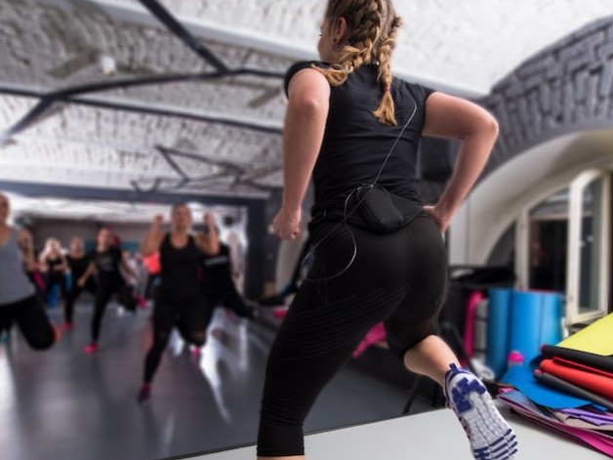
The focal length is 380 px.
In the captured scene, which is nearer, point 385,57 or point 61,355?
point 385,57

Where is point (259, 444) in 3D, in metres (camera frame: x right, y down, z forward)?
(-0.08, 0.35, 0.60)

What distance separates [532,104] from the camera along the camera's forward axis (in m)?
2.87

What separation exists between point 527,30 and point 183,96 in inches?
115

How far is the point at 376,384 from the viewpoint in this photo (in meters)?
2.92

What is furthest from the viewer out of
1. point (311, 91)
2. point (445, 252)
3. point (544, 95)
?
point (544, 95)

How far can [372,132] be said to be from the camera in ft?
2.22

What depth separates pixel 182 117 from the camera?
412 centimetres

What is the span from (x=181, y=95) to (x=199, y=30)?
1213mm

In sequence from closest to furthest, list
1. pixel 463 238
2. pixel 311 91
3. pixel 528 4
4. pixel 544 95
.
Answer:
1. pixel 311 91
2. pixel 528 4
3. pixel 544 95
4. pixel 463 238

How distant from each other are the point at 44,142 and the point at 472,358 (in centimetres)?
534

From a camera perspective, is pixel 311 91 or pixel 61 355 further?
pixel 61 355

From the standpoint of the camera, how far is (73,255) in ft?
17.2

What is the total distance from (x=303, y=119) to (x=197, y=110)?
377cm

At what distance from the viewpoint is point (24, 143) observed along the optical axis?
4823mm

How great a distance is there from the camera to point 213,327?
5.47 meters

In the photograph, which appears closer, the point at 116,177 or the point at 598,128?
the point at 598,128

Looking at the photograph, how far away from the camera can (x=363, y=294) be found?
0.61 metres

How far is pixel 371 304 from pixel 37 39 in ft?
10.9

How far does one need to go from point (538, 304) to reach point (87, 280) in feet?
17.2

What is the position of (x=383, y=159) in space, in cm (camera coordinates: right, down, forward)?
(14, -13, 68)

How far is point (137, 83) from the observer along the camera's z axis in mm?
3397

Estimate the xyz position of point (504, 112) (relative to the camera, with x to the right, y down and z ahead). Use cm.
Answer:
(167, -98, 315)
